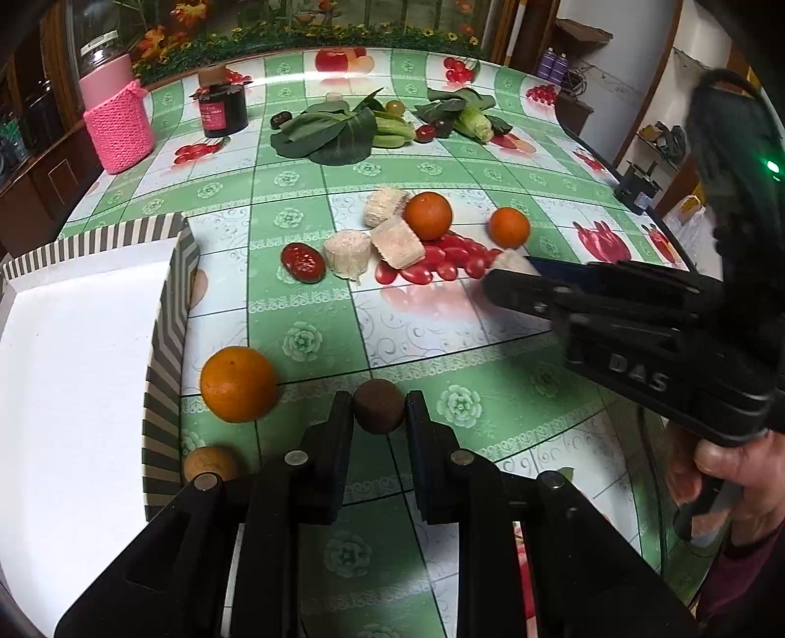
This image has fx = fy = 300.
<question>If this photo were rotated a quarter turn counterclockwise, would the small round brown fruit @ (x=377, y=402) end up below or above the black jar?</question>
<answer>above</answer>
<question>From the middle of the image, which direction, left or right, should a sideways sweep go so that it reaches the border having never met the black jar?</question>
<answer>right</answer>
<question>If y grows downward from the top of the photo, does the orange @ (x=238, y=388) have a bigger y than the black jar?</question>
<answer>yes</answer>
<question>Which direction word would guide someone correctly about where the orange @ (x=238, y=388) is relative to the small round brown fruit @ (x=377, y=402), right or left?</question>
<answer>left</answer>
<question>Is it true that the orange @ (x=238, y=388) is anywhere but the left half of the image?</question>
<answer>no</answer>
